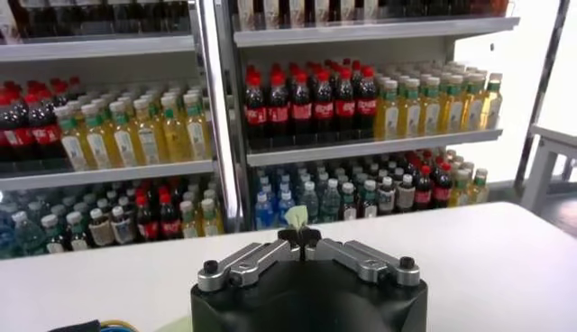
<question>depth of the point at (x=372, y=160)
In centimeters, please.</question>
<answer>121.9 cm</answer>
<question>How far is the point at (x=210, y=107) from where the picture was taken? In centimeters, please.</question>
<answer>75.7 cm</answer>
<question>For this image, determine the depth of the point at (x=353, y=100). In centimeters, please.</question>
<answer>95.5 cm</answer>
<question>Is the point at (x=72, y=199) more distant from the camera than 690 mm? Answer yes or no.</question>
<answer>yes</answer>
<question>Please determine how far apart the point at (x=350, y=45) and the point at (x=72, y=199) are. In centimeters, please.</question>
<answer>119.1 cm</answer>
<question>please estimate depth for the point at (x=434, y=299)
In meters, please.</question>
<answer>0.317 m</answer>
